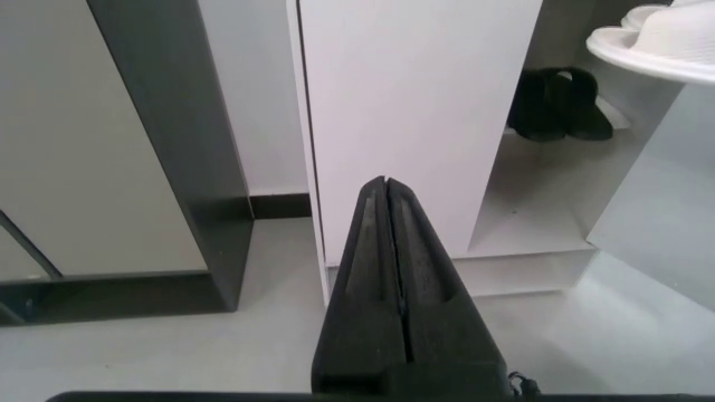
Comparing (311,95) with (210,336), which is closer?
(311,95)

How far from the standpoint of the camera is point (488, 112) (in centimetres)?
46.1

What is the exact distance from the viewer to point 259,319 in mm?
720

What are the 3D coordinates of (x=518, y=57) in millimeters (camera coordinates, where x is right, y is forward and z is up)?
(187, 416, 171)

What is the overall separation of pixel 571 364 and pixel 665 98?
1.552ft

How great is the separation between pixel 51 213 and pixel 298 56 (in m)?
0.431

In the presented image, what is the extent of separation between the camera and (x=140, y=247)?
1.896ft

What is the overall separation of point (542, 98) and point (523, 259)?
1.013 feet

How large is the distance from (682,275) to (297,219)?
0.755 metres

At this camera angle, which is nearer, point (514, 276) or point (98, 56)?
point (98, 56)

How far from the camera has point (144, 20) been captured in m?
0.433

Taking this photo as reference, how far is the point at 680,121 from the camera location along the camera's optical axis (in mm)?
490

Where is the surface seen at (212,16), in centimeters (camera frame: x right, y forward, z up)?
(-24.6, 61.9, 32.5)

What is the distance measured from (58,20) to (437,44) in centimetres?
38.5

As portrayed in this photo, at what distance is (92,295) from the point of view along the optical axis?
2.311 feet

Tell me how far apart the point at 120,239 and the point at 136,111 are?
240mm

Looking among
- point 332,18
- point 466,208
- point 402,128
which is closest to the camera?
point 332,18

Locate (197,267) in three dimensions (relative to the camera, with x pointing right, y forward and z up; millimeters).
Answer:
(-273, 622, -106)

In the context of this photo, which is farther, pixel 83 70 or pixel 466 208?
pixel 466 208

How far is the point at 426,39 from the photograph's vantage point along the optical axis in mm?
396

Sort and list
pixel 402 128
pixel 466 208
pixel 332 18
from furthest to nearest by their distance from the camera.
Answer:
pixel 466 208 → pixel 402 128 → pixel 332 18

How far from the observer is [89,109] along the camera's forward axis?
0.420m

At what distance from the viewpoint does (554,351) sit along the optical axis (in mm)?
683
